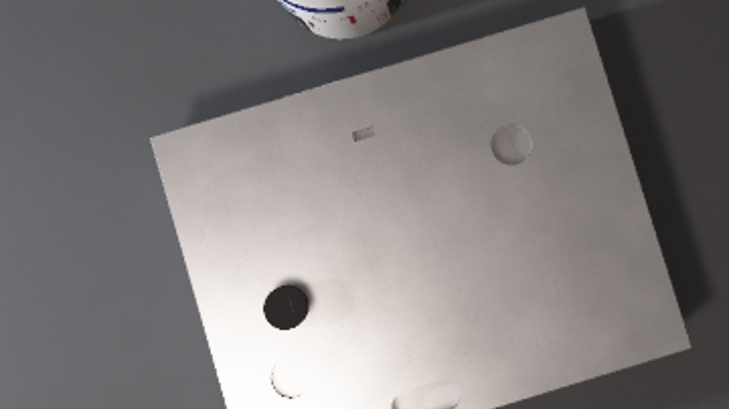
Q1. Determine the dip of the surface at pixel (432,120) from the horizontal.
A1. 0 degrees

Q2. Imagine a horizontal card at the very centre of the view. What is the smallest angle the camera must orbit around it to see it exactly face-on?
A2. 4 degrees

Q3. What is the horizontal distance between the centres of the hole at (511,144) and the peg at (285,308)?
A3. 5 inches

